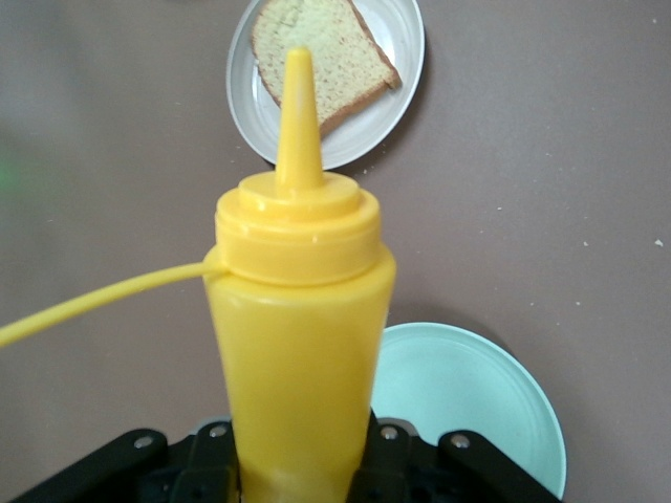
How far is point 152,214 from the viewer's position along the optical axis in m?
0.48

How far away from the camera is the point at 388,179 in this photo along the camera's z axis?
0.37 metres

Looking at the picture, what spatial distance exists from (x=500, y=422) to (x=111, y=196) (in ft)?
1.65

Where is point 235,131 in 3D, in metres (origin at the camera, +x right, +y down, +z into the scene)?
(-0.111, -0.132, 0.437)

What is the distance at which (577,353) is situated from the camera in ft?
1.02

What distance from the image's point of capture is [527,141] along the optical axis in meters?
0.33

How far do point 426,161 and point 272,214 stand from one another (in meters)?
0.30

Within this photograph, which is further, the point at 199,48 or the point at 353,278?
the point at 199,48

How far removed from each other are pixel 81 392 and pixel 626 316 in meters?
0.62

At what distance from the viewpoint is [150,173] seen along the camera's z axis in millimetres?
485

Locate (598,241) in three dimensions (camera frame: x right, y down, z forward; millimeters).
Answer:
(198, -9, 307)

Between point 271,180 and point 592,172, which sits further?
point 592,172

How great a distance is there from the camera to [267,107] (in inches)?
15.95

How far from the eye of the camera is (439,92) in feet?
1.16

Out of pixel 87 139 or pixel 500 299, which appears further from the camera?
pixel 87 139

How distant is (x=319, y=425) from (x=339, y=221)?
0.05 meters

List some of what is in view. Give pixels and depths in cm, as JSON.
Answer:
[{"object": "yellow sauce bottle", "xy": [299, 347], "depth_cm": 8.3}, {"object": "mint-green plate", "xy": [472, 402], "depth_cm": 33.7}]

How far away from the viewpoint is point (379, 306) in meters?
0.09
